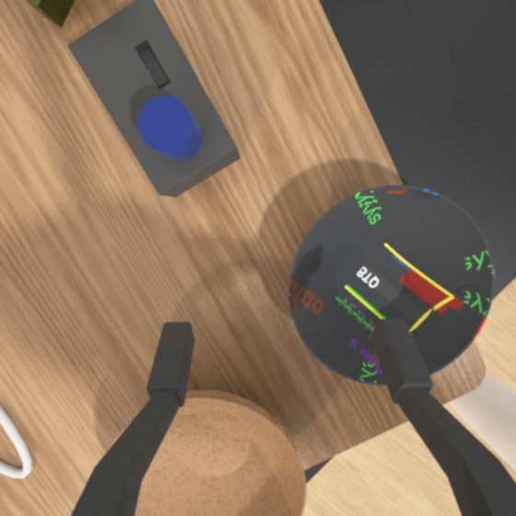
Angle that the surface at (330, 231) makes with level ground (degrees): 47
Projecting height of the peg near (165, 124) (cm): 2.1
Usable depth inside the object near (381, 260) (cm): 3.0
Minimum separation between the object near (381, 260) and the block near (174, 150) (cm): 5.0
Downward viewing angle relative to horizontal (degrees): 81
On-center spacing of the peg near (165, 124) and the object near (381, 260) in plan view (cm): 12.3
